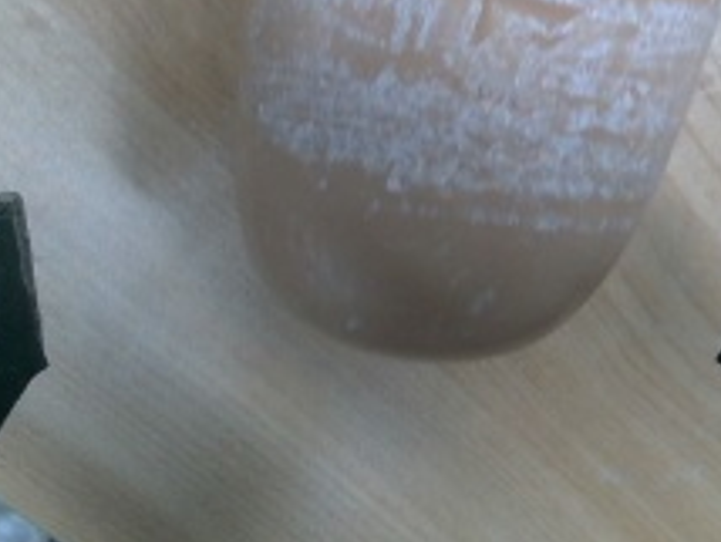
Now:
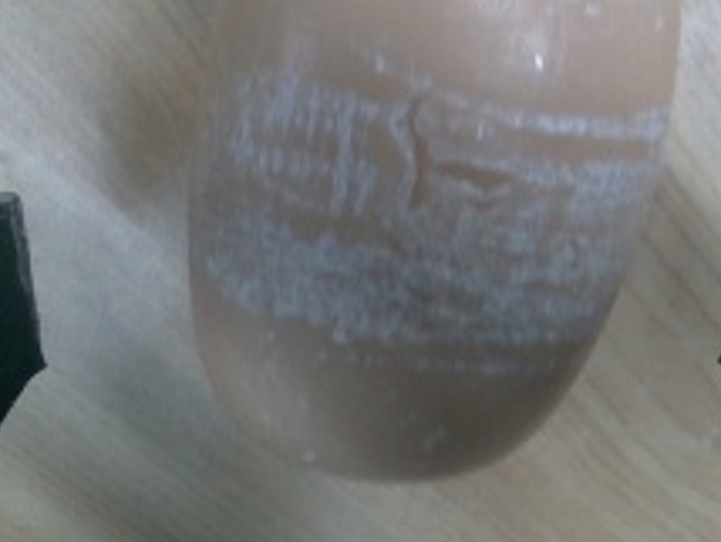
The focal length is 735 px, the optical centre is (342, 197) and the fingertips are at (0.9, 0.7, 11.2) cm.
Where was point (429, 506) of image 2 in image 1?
[436, 445]
